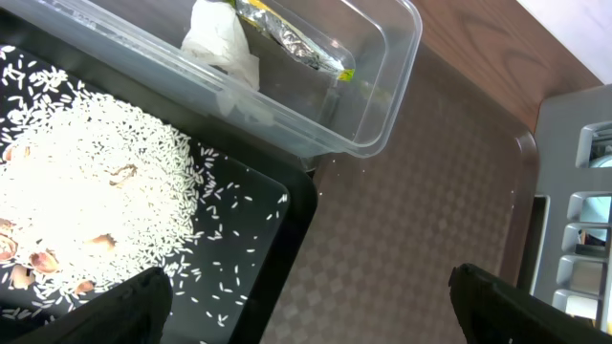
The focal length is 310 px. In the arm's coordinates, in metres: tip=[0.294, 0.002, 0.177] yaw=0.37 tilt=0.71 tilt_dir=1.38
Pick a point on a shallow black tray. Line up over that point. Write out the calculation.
Shallow black tray: at (262, 243)
Spot straight below the gripper: (217, 237)
Gap right in the image ≈ 0.039 m
Gap up in the image ≈ -0.007 m
Image right, in the arm's axes = (cos(yaw), sin(yaw)) = (cos(0.37), sin(0.37)) = (0.932, 0.362)
Image up, in the arm's axes = (-sin(yaw), cos(yaw)) = (-0.362, 0.932)
Move = gap right × image right + gap up × image up = 0.039 × (0.932, 0.362) + (-0.007) × (-0.362, 0.932) = (0.039, 0.008) m
Target = tip + move = (0.294, 0.002) + (0.039, 0.008) = (0.333, 0.010) m
Distance to move = √(0.039² + 0.008²) = 0.040 m
Already lined up (within 0.02 m)? 0.040 ≥ 0.02, so no
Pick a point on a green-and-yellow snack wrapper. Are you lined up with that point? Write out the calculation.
Green-and-yellow snack wrapper: at (292, 38)
Spot straight below the gripper: (217, 237)
Gap right in the image ≈ 0.046 m
Gap up in the image ≈ 0.165 m
Image right, in the arm's axes = (cos(yaw), sin(yaw)) = (cos(0.37), sin(0.37)) = (0.932, 0.362)
Image up, in the arm's axes = (-sin(yaw), cos(yaw)) = (-0.362, 0.932)
Move = gap right × image right + gap up × image up = 0.046 × (0.932, 0.362) + 0.165 × (-0.362, 0.932) = (-0.017, 0.170) m
Target = tip + move = (0.294, 0.002) + (-0.017, 0.170) = (0.277, 0.172) m
Distance to move = √((-0.017)² + 0.170²) = 0.171 m
Lined up (within 0.02 m)? 0.171 ≥ 0.02, so no
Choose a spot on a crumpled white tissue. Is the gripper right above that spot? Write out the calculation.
Crumpled white tissue: at (223, 43)
Spot straight below the gripper: (217, 237)
Gap right in the image ≈ -0.007 m
Gap up in the image ≈ 0.155 m
Image right, in the arm's axes = (cos(yaw), sin(yaw)) = (cos(0.37), sin(0.37)) = (0.932, 0.362)
Image up, in the arm's axes = (-sin(yaw), cos(yaw)) = (-0.362, 0.932)
Move = gap right × image right + gap up × image up = -0.007 × (0.932, 0.362) + 0.155 × (-0.362, 0.932) = (-0.063, 0.142) m
Target = tip + move = (0.294, 0.002) + (-0.063, 0.142) = (0.231, 0.144) m
Distance to move = √((-0.063)² + 0.142²) = 0.155 m
Lined up (within 0.02 m)? 0.155 ≥ 0.02, so no
